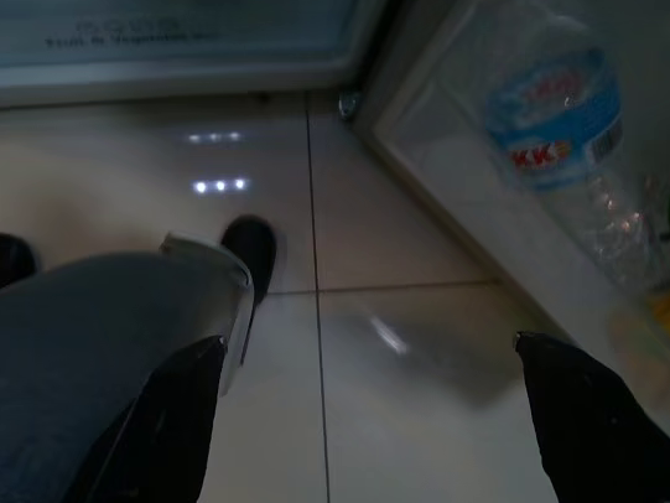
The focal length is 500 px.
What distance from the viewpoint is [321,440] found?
0.616 meters

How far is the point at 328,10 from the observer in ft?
1.556

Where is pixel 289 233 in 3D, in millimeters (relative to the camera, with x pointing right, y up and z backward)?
(-58, 23, -626)

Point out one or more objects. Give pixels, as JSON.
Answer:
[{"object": "water bottle", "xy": [550, 108]}]

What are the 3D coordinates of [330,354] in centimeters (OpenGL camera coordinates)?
(-0.7, -12.9, -62.4)

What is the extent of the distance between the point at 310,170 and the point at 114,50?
252 mm

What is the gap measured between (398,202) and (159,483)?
0.581 m

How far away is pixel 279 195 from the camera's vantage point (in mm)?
629

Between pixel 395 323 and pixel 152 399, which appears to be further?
pixel 395 323

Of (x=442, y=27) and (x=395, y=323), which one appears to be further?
(x=395, y=323)

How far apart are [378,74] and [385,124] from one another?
5.7 centimetres

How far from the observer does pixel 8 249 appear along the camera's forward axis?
0.565 metres

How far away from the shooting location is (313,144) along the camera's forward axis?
0.631 meters

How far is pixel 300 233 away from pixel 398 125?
20.3 centimetres

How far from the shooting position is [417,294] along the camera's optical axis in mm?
638

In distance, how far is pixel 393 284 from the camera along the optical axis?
636mm

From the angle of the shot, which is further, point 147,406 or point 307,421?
point 307,421

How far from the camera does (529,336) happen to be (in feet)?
0.359
